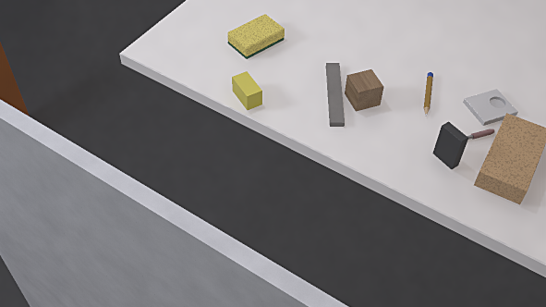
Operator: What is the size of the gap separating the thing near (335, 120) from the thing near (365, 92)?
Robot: ~0.6cm
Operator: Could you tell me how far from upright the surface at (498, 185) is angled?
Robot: ~1 deg
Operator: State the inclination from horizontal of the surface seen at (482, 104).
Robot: ~0 deg
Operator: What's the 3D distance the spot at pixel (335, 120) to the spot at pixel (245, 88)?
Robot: ~16.8cm
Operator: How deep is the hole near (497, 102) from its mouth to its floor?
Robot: ~0.6cm
